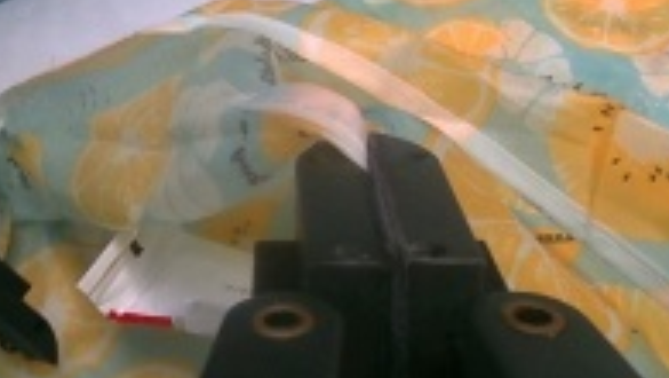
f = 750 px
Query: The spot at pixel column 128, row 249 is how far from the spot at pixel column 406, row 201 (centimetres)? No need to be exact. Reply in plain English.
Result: The distance from the spot at pixel column 406, row 201 to the spot at pixel column 128, row 249 is 11 centimetres.
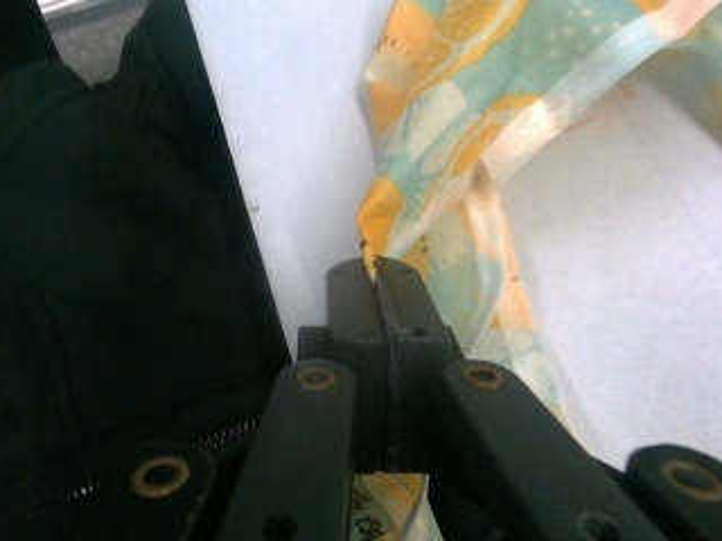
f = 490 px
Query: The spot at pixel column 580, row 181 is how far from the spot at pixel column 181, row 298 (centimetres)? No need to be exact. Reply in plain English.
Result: The distance from the spot at pixel column 181, row 298 to the spot at pixel column 580, row 181 is 13 centimetres.
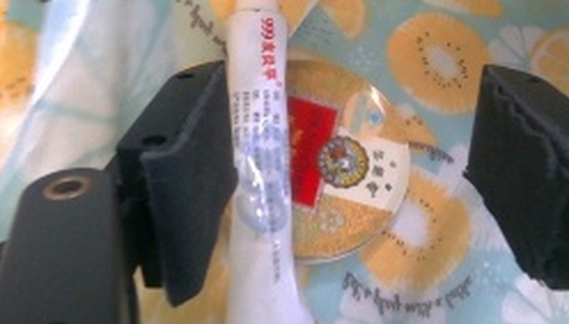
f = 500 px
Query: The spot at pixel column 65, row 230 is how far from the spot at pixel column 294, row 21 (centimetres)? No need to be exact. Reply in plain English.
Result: The distance from the spot at pixel column 294, row 21 to the spot at pixel column 65, row 230 is 15 centimetres.
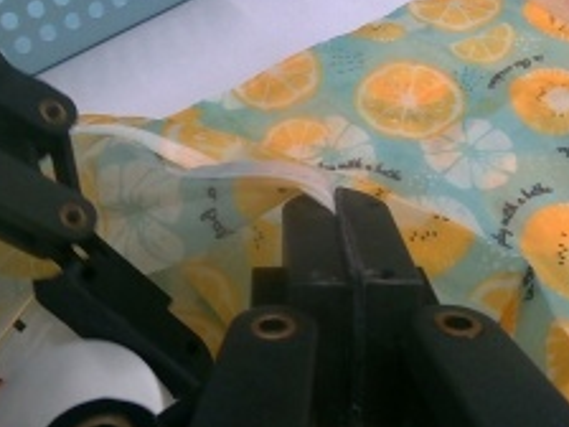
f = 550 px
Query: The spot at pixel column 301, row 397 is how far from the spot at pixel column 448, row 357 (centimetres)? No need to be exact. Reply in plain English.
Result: The distance from the spot at pixel column 448, row 357 to the spot at pixel column 301, row 397 is 2 centimetres.
